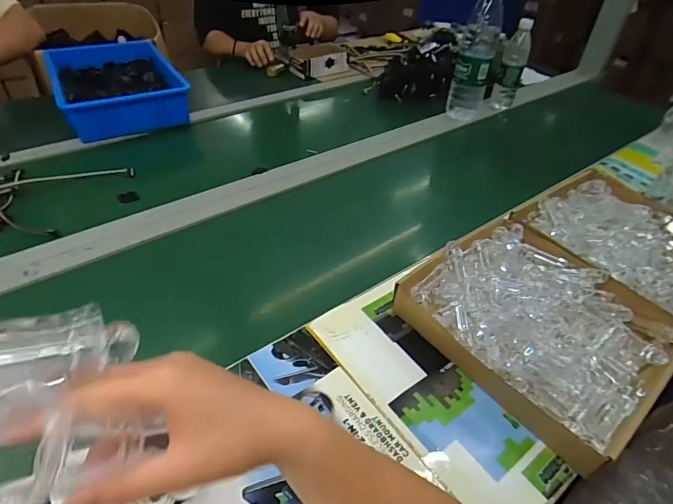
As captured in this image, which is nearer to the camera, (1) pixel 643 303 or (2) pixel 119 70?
(1) pixel 643 303

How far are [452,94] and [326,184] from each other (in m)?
0.51

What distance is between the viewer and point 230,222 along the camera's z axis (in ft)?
3.11

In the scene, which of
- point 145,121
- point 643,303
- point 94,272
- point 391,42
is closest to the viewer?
point 643,303

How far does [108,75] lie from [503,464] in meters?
1.33

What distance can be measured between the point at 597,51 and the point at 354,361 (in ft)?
4.80

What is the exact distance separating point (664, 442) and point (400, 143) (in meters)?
0.77

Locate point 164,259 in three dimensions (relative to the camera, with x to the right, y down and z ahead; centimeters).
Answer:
(-38.6, 1.7, 92.7)

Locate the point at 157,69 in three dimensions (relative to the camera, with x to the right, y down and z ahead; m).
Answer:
(-0.491, -0.498, 1.132)

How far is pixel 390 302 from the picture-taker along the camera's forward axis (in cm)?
61.0

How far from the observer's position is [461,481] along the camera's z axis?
1.433 ft

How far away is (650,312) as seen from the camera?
0.58 m

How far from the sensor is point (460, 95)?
112.5 centimetres

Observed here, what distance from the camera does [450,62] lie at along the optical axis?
1.23m

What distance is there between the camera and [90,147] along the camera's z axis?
91.2cm

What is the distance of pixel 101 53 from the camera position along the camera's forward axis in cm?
116.3

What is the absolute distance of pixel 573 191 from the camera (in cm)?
77.9

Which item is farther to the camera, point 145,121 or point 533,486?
point 145,121

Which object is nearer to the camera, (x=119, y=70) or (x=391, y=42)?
(x=119, y=70)

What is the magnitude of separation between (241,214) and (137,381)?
73.6 cm

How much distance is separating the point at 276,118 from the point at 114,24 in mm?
685

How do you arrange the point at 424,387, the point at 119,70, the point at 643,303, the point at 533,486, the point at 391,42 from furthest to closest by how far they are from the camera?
the point at 391,42 → the point at 119,70 → the point at 643,303 → the point at 424,387 → the point at 533,486

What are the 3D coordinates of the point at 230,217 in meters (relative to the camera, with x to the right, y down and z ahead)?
(-0.242, -0.080, 0.946)
